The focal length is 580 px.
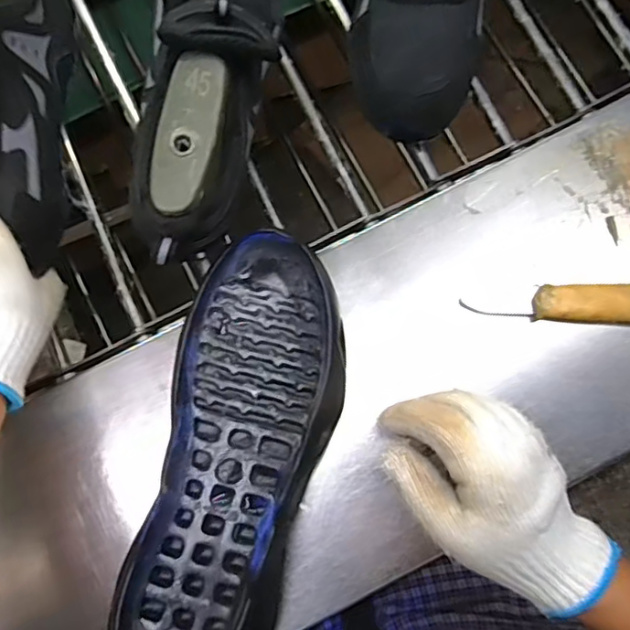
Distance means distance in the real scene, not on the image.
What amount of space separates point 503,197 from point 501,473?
0.22 metres

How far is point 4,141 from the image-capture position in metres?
0.43

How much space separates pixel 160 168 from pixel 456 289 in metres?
0.23

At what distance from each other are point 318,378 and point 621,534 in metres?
0.94

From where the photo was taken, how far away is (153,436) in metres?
0.43

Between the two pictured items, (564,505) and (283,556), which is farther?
(283,556)

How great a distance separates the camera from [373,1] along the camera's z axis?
0.47m

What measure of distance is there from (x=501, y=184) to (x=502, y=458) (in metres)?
0.22

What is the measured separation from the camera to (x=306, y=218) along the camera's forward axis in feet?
3.94

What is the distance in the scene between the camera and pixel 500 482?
1.107 feet

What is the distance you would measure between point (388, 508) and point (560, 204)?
0.27 meters

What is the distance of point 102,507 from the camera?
1.407 feet

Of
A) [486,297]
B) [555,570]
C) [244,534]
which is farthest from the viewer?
[486,297]

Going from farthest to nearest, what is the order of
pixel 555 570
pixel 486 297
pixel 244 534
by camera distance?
pixel 486 297 → pixel 244 534 → pixel 555 570

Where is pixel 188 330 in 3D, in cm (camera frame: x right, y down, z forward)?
(-9.2, 1.1, 42.2)

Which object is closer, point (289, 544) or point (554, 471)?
point (554, 471)

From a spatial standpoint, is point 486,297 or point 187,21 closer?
point 187,21

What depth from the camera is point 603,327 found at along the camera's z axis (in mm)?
432

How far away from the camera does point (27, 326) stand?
40.4 cm

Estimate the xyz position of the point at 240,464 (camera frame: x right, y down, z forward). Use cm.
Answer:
(-5.3, 10.6, 40.9)

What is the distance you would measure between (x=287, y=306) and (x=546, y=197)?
22.1 centimetres

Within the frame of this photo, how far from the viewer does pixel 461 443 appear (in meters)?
0.34

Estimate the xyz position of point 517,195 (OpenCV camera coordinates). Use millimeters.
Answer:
(159, -94, 455)
